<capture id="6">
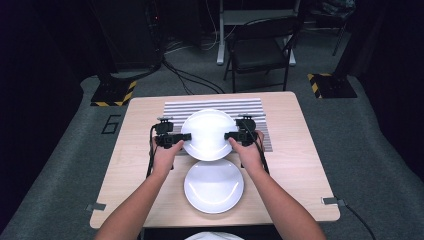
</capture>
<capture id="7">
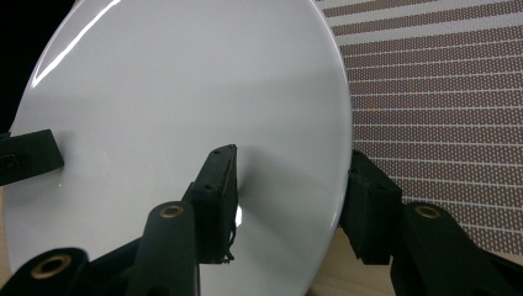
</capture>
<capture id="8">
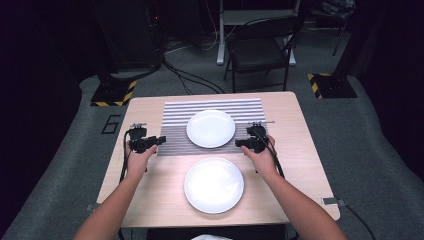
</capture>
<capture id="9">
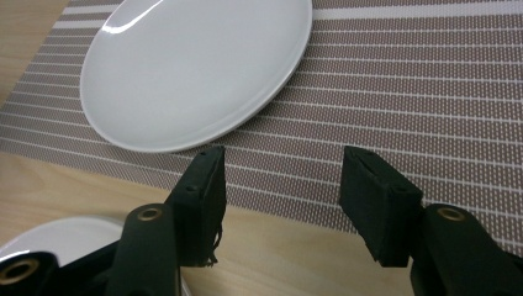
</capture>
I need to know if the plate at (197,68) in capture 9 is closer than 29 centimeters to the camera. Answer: yes
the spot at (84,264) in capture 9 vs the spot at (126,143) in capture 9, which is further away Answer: the spot at (126,143) in capture 9
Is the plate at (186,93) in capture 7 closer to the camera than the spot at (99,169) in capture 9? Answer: yes
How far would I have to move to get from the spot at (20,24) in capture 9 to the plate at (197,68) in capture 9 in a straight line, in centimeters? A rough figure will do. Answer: 30 centimeters
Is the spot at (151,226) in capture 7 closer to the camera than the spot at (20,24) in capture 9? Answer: yes
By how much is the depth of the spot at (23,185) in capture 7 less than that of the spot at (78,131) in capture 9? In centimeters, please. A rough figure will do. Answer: 8 centimeters
